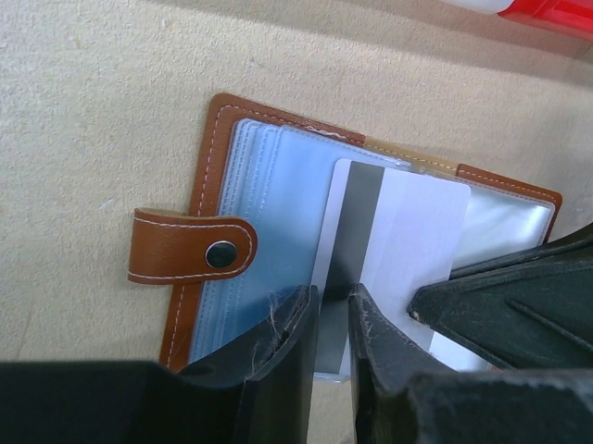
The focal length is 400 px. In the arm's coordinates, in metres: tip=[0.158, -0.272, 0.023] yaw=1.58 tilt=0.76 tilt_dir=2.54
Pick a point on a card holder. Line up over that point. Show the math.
Card holder: at (189, 230)
Spot straight below the gripper: (328, 290)
Error right in the image ≈ -0.048 m
Error up in the image ≈ 0.029 m
Image right, in the arm's axes = (cos(yaw), sin(yaw)) = (cos(1.58), sin(1.58)) = (-0.009, 1.000)
Image up, in the arm's axes = (-sin(yaw), cos(yaw)) = (-1.000, -0.009)
Move = error right * image right + error up * image up = -0.048 * (-0.009, 1.000) + 0.029 * (-1.000, -0.009) = (-0.029, -0.048) m
Goal = tip + move = (0.158, -0.272) + (-0.029, -0.048) = (0.129, -0.320) m
Length of the move = sqrt((-0.029)^2 + (-0.048)^2) = 0.056 m
Lined up before moving (within 0.02 m)? 0.056 >= 0.02, so no
